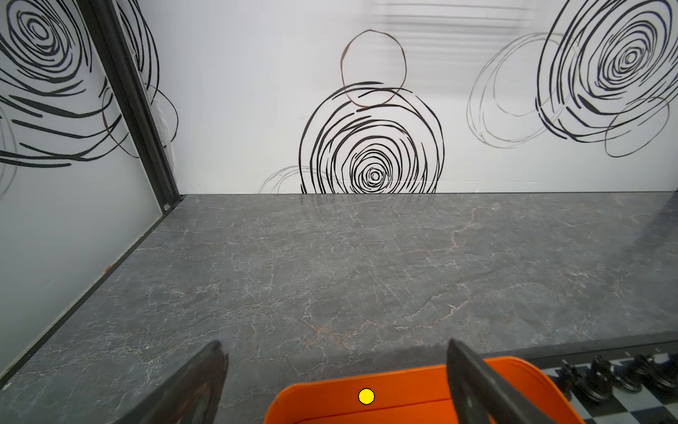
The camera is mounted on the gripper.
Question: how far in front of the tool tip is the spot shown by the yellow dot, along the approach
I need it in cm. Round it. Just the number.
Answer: 3

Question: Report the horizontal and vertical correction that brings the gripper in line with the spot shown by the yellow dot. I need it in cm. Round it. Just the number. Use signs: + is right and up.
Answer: (2, -9)

